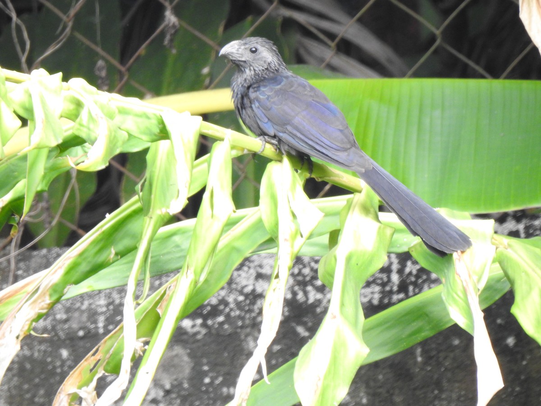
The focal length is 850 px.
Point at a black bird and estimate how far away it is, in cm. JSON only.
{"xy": [321, 135], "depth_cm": 78.3}
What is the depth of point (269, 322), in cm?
57.7
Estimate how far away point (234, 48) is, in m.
0.979
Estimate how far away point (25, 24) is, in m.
1.097
